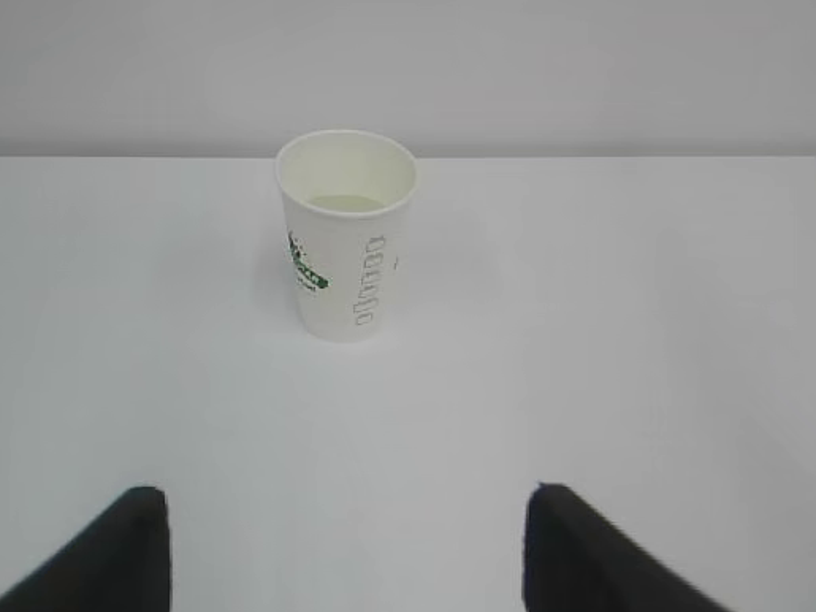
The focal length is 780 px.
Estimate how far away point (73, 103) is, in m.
0.655
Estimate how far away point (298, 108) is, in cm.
66.3
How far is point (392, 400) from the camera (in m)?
0.479
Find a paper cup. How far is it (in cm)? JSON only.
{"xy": [347, 237], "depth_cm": 43.6}
